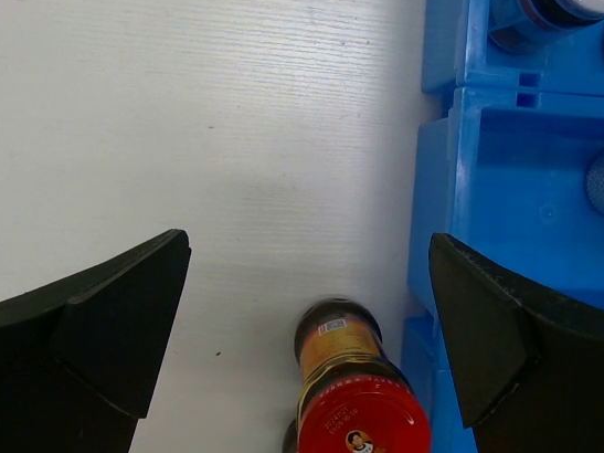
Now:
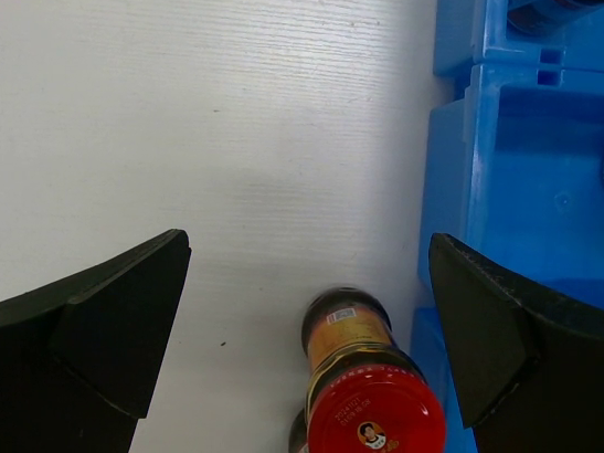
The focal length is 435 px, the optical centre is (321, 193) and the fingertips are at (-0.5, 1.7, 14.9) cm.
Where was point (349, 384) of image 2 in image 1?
[338, 394]
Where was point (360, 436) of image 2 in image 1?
[348, 445]
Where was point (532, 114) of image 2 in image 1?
[517, 130]
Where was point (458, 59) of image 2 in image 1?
[445, 77]
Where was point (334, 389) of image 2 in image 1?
[323, 399]
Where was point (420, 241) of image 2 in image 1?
[409, 252]
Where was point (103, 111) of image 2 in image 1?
[102, 128]
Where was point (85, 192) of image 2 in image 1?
[84, 206]
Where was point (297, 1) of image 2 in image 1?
[290, 22]
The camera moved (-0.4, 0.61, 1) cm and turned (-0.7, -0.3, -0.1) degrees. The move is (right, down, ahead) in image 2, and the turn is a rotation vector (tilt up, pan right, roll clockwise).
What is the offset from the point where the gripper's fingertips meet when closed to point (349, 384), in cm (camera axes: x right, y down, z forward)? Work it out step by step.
Match in image 1: (338, 394)
Lens distortion: small
Without the rotation = (338, 394) rotated by (0.7, 0.3, 0.1) degrees = (340, 388)
Shift in x = 340 - 349 = -9 px, too small to triangulate
Depth ≈ 20.0 cm
Right of the camera = (x - centre x) × depth / focal length = (349 - 321) × 20.0 / 435 = 1.3 cm
Down from the camera = (y - centre y) × depth / focal length = (384 - 193) × 20.0 / 435 = 8.8 cm
Offset = (right, down, depth) - fingertips = (1.3, 8.8, 20.0) - (-0.5, 1.7, 14.9) = (1.8, 7.1, 5.1) cm
Between the fingers? no
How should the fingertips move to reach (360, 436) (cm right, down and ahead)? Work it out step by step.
Match in image 1: (348, 445)
Lens distortion: small
Without the rotation = (348, 445) rotated by (0.7, 0.3, 0.1) degrees = (350, 438)
Shift in x = 350 - 360 = -10 px
Pixels from centre = 350 - 321 = 29 px
Depth = (focal length × move right - pixels from centre × move ahead) / shift = (435 × (-0.4) - 29 × 1) / (-10) = (-174 - 29) / (-10) = -203 / (-10) = 20.3 cm
Right of the camera ≈ 1.8 cm
Down from the camera ≈ 11.5 cm
Offset = (right, down, depth) - fingertips = (1.8, 11.5, 20.3) - (-0.5, 1.7, 14.9) = (2.3, 9.8, 5.4) cm
Between the fingers? no
